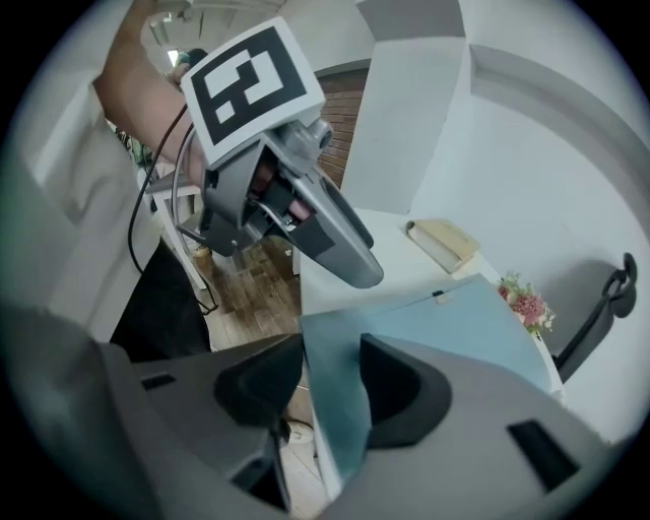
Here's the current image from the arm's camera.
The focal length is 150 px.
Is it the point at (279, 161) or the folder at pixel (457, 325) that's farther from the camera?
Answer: the folder at pixel (457, 325)
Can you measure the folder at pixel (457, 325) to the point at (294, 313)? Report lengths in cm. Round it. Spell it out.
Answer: ninety-five centimetres
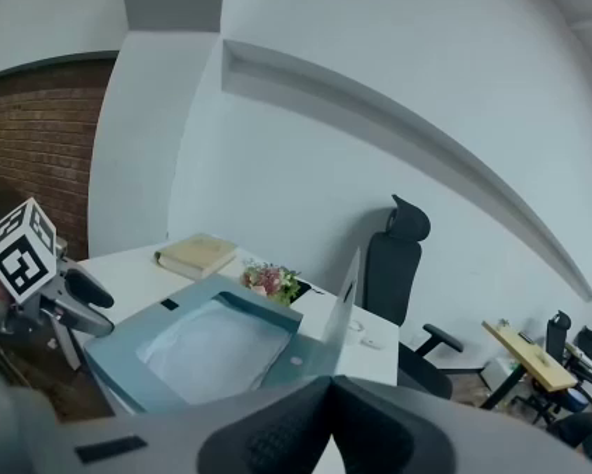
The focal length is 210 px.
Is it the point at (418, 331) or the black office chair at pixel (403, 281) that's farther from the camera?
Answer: the point at (418, 331)
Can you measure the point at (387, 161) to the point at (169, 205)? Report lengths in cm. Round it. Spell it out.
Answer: ninety-one centimetres
